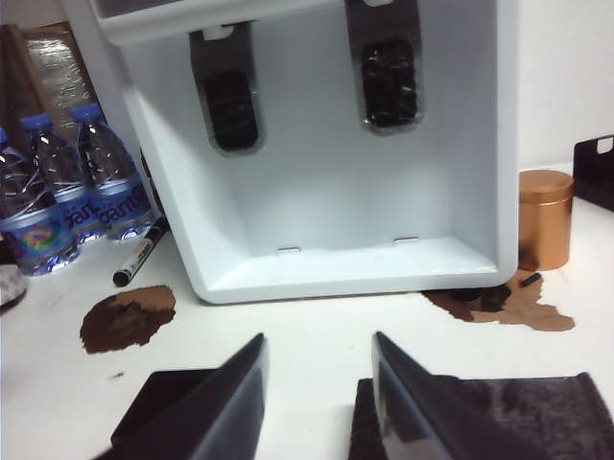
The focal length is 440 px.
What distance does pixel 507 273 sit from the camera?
11.78 inches

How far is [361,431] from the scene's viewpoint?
0.671ft

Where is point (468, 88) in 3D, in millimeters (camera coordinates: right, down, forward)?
(93, -84, 262)

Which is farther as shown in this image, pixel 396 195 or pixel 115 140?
pixel 115 140

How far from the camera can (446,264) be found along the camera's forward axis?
327 mm

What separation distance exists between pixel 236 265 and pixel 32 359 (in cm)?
18.5

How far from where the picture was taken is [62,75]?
1.871 m

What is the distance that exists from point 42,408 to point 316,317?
204mm

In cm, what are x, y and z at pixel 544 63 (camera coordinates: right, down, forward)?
(24.6, -17.5, 46.5)

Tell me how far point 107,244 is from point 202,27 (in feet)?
1.283

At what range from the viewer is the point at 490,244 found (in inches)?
11.68

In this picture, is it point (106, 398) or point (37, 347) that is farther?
point (37, 347)

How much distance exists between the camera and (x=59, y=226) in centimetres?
51.5

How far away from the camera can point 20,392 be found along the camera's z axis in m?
0.329

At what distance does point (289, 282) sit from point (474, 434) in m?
0.293

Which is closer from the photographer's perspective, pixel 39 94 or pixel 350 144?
pixel 350 144

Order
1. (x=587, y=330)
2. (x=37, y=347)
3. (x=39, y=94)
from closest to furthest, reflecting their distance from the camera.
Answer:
(x=587, y=330), (x=37, y=347), (x=39, y=94)

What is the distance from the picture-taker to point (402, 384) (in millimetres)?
78

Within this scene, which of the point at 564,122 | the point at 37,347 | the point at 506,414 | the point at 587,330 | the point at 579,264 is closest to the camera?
the point at 506,414

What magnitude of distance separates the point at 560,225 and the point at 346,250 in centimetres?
15.9

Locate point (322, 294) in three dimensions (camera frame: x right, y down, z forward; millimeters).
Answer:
(8, 52, 345)

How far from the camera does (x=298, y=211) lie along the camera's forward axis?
35.6 centimetres

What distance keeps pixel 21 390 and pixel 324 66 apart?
0.327 meters
